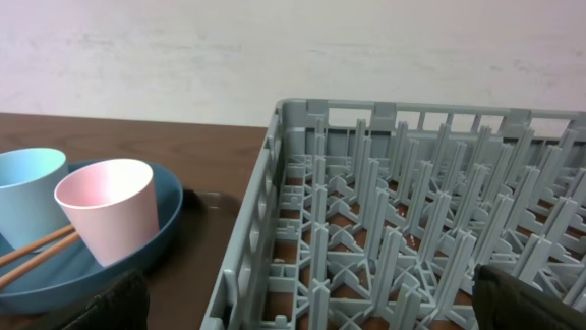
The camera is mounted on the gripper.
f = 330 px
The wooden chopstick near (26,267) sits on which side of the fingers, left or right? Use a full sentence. For alignment with the wooden chopstick near (26,267), the direction of travel is left.
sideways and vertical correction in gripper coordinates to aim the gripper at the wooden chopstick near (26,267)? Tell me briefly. Move 21.3 cm left and 9.7 cm down.
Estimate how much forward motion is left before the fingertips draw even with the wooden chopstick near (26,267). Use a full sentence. The approach depth from the fingertips to the wooden chopstick near (26,267) is about 12.5 cm.
